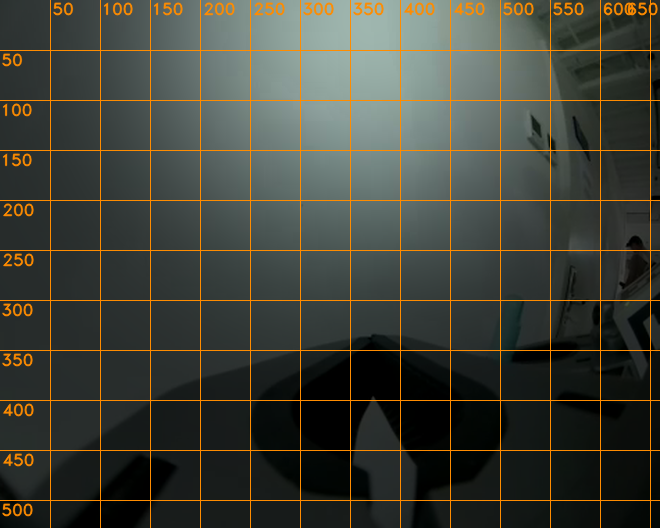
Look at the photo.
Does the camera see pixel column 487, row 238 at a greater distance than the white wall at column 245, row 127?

yep

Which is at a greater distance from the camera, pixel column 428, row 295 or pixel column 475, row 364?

pixel column 428, row 295

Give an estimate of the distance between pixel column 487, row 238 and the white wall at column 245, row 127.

about 42.6 centimeters

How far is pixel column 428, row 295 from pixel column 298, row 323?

about 19.6 centimeters

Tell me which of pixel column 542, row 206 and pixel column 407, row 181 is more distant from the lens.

pixel column 542, row 206

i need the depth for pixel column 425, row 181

about 27.1 centimeters

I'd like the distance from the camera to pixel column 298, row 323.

about 25.7 centimeters

